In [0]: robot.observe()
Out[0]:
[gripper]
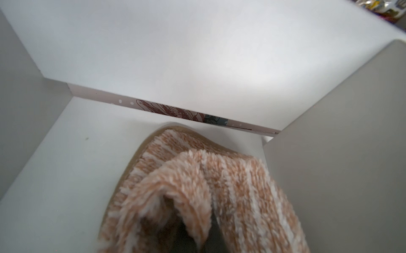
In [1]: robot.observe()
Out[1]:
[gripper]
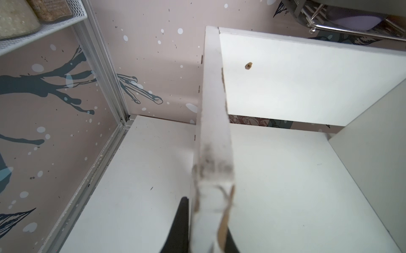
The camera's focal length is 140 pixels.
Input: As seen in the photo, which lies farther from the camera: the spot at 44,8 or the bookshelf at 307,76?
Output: The spot at 44,8.
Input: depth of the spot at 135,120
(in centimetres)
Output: 51.1 cm.
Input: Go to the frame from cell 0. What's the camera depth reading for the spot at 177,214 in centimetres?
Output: 8.2 cm.
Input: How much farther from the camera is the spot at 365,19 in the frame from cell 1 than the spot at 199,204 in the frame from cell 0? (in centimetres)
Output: 8.5 cm.
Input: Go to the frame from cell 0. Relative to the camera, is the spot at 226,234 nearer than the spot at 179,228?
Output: No.
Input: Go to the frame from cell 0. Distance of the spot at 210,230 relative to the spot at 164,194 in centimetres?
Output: 3.1 cm.
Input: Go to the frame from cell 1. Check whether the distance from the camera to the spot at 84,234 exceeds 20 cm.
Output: Yes.
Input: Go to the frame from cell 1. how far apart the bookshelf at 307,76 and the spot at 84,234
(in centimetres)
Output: 47.7 cm.
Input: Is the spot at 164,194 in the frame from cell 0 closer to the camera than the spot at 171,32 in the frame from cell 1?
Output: Yes.
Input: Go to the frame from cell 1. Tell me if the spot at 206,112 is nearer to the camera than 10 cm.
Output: Yes.
